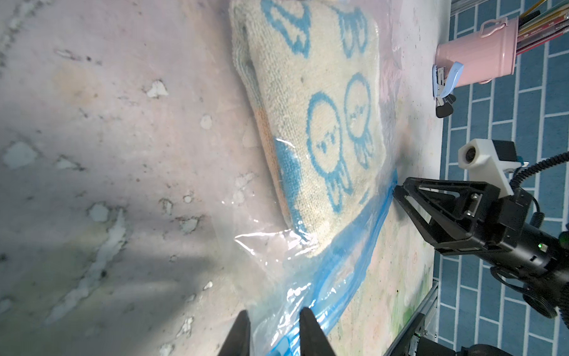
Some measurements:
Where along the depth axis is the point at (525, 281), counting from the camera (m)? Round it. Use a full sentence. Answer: The point at (525, 281) lies at roughly 0.23 meters from the camera.
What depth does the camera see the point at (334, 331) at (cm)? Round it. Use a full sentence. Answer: The camera is separated from the point at (334, 331) by 19 centimeters.
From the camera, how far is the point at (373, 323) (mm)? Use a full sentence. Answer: Seen from the camera, the point at (373, 323) lies at a depth of 271 millimeters.
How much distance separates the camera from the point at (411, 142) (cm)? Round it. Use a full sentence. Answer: Along the camera's viewing axis, the point at (411, 142) is 37 centimeters out.
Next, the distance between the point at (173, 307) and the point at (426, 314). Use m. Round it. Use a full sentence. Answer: The estimated distance from the point at (426, 314) to the point at (173, 307) is 0.59 meters.
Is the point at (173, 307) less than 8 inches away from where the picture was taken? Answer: yes
